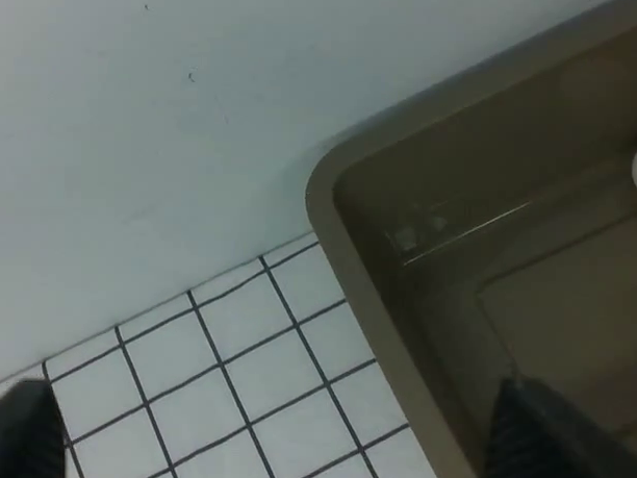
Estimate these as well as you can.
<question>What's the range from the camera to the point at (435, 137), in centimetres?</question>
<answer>46.7 centimetres from the camera.</answer>
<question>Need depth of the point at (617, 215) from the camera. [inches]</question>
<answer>Depth: 20.6 inches.</answer>
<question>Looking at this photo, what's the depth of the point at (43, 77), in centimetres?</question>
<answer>36.9 centimetres, roughly.</answer>
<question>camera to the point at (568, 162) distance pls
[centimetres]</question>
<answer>Depth: 52.7 centimetres.</answer>
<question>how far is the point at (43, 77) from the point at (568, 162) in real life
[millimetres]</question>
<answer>Best guess: 295 millimetres.</answer>
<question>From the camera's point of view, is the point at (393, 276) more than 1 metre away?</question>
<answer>No</answer>
